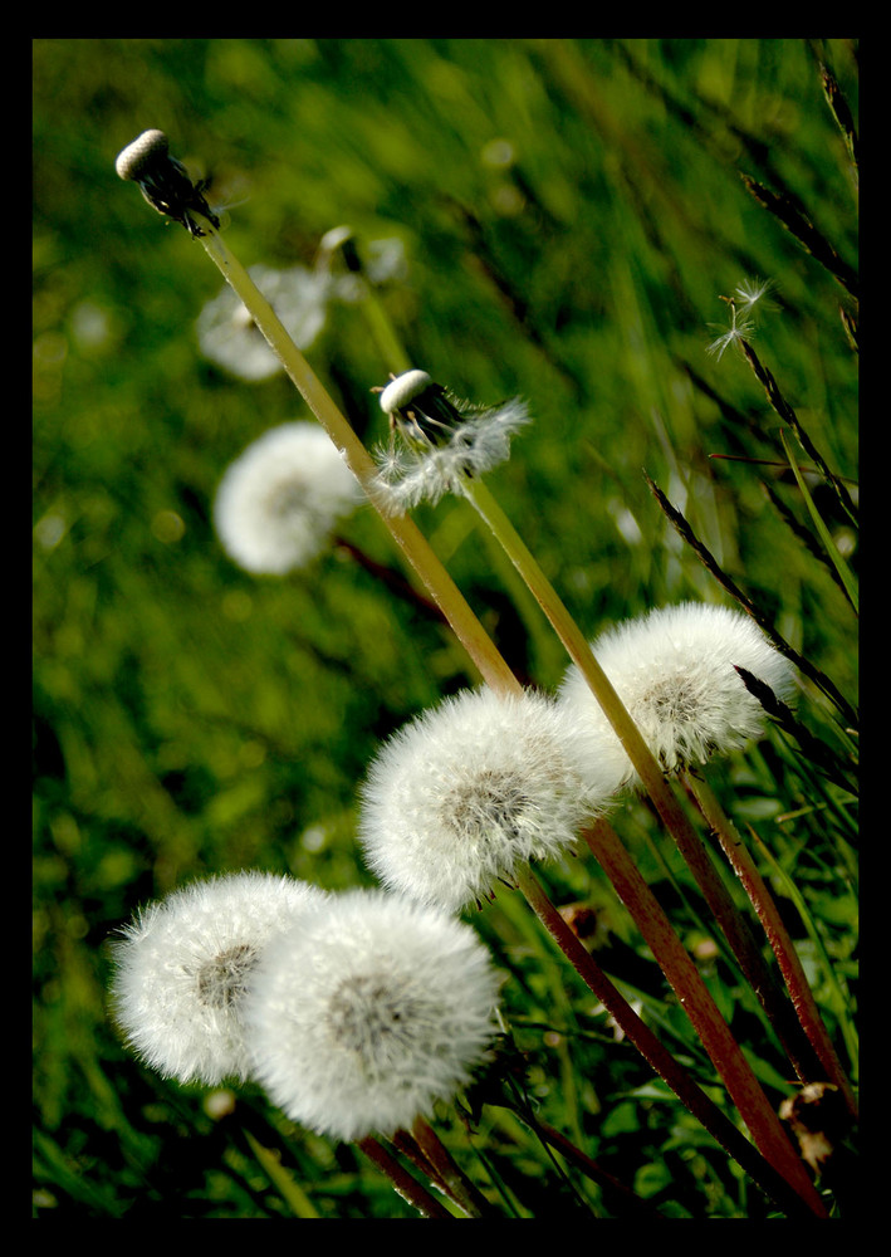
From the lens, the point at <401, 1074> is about 20 centimetres away.
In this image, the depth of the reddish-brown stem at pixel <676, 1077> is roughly 23 centimetres.
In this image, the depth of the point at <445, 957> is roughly 20 centimetres.
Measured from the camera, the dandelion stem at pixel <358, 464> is 23 centimetres away.
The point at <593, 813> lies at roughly 23 centimetres from the camera.
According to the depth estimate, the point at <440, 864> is 23 centimetres from the camera.
